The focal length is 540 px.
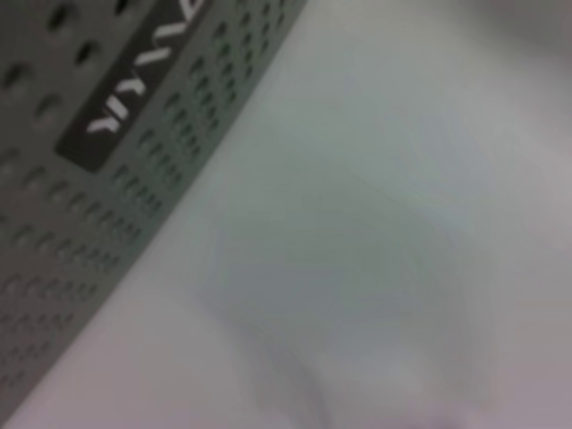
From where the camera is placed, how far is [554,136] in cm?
21.1

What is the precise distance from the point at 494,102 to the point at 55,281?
170 millimetres

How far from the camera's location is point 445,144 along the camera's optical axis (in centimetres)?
20.9

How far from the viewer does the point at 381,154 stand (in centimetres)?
20.8

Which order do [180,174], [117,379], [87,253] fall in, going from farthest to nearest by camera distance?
[117,379] > [180,174] > [87,253]

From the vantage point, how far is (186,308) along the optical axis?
197 millimetres

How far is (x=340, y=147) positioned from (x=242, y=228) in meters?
0.048

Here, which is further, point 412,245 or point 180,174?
point 412,245

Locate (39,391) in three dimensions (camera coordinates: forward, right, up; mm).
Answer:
(190, -83, -60)

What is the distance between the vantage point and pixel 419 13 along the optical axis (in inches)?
8.48

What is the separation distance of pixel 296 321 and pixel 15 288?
0.107 meters

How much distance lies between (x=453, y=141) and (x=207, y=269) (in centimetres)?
10.5

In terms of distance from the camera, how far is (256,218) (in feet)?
0.664

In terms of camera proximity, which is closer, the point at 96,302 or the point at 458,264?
the point at 96,302

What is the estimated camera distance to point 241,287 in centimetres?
19.9

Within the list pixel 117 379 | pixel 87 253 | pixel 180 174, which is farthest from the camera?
pixel 117 379

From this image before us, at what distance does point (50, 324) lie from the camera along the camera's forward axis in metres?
0.147

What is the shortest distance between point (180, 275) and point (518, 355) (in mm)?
126

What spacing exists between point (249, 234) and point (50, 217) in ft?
0.332

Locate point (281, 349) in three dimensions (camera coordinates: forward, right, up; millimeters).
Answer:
(196, 0, -47)

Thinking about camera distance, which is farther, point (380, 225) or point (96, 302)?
point (380, 225)

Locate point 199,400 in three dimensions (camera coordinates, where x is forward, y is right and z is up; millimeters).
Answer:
(193, -28, -64)

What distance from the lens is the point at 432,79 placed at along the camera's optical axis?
0.212 m
